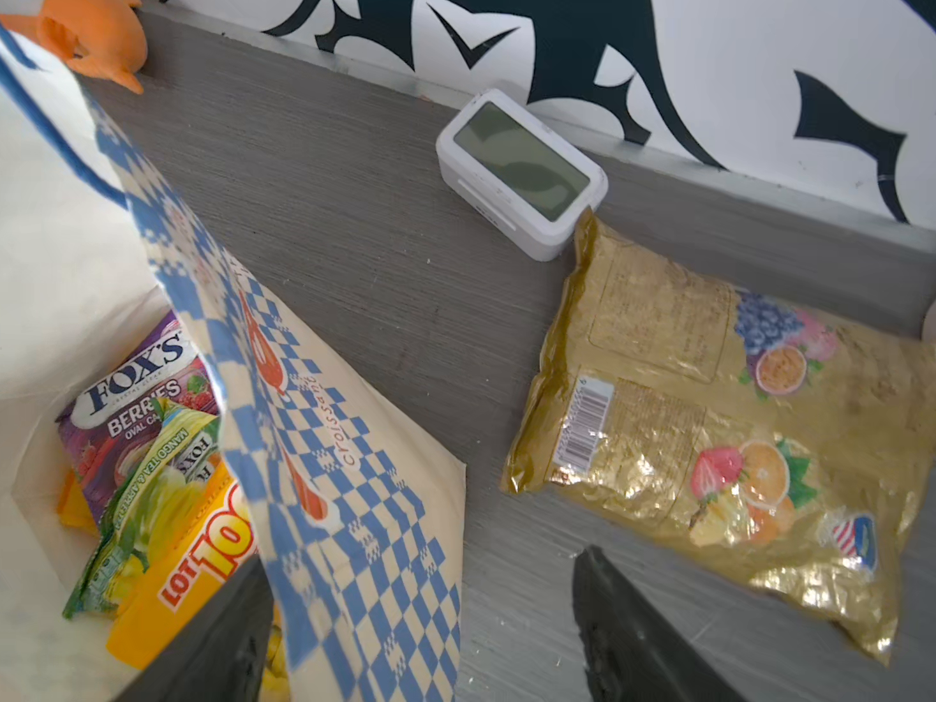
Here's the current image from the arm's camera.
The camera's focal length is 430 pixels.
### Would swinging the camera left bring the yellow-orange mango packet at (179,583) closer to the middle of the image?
Yes

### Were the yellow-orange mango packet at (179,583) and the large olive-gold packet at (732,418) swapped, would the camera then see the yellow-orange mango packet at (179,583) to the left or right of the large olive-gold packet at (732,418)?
Right

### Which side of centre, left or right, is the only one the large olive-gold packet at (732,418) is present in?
Right

